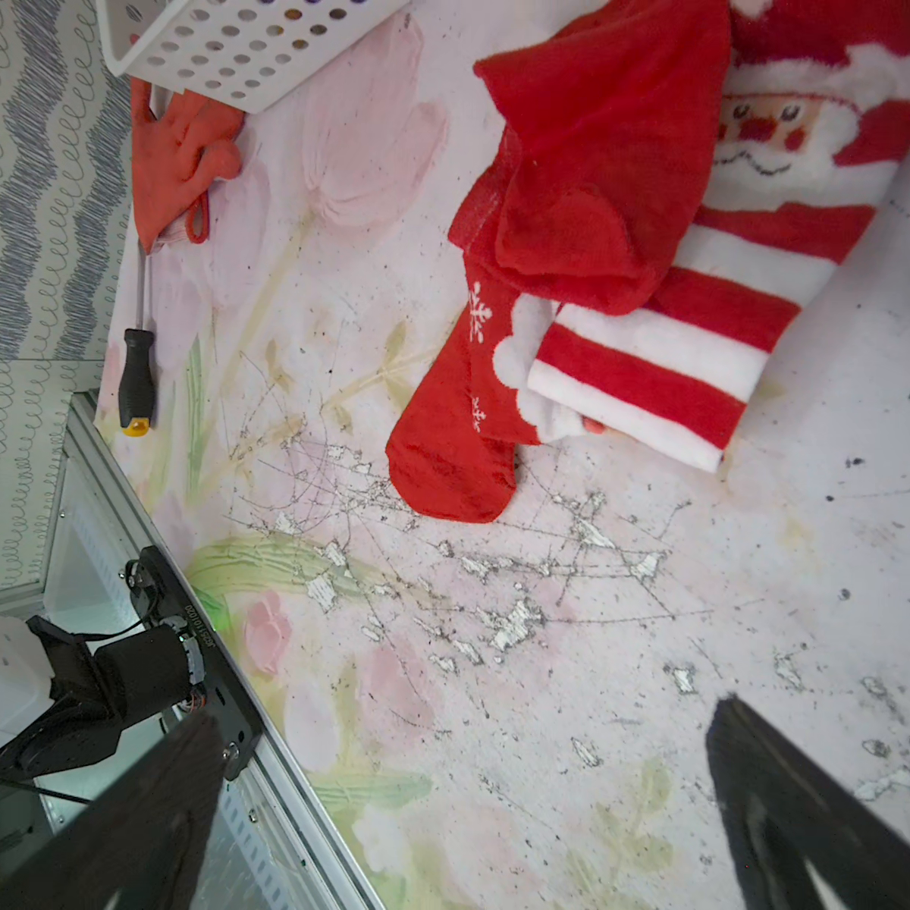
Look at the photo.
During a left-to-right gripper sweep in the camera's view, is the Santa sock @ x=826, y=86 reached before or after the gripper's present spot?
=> after
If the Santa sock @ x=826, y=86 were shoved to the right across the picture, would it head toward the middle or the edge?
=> the edge
